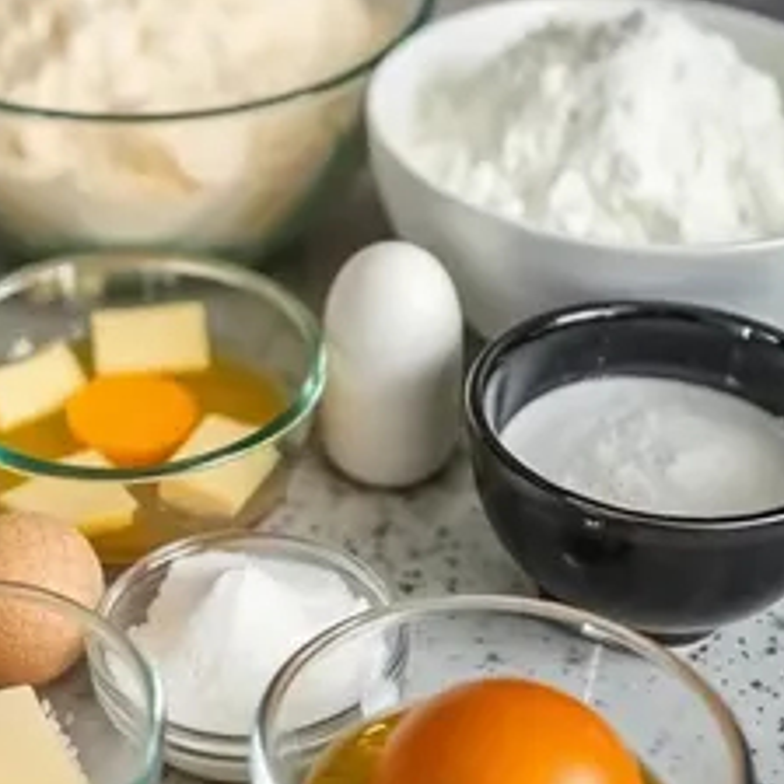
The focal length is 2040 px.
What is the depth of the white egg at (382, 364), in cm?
79.0
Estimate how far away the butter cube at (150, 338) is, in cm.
85.2
